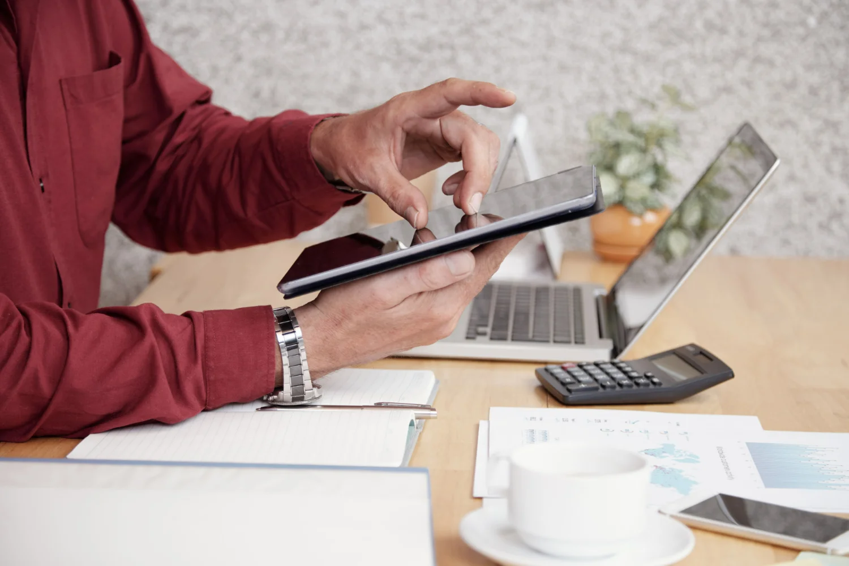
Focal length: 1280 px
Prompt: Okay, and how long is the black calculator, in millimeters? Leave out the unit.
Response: 154

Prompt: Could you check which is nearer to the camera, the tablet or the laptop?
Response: tablet

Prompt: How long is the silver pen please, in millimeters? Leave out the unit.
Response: 136

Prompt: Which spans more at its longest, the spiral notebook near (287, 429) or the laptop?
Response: laptop

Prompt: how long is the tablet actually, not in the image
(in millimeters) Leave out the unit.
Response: 239

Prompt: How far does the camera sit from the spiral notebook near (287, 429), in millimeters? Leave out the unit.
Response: 937

